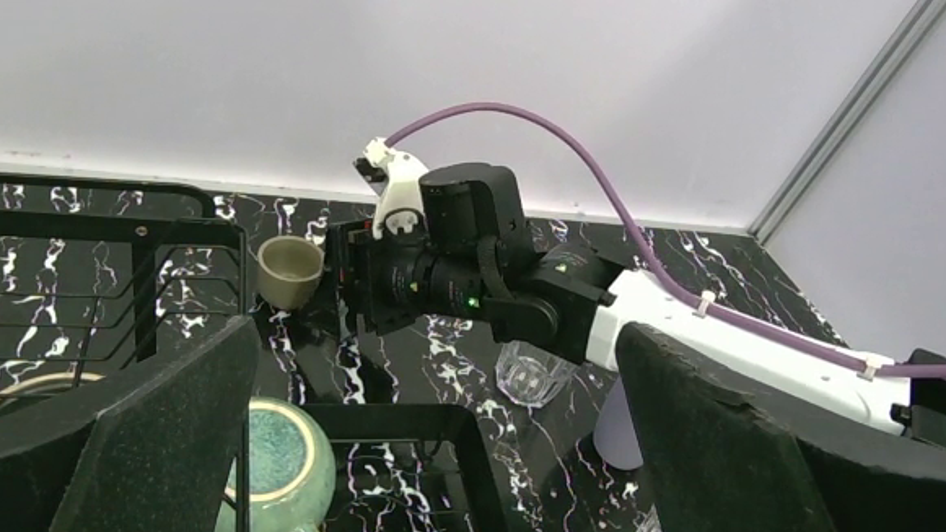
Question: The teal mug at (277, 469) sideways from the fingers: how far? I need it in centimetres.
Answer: 10.4 centimeters to the left.

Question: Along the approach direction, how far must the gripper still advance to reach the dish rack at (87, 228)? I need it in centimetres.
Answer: 14.4 centimeters.

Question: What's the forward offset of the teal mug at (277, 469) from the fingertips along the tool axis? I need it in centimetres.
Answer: 7.4 centimeters.

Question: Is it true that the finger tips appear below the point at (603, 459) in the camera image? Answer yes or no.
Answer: No.

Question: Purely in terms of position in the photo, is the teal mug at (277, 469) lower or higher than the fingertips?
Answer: Lower.

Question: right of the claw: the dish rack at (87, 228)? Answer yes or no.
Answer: No.

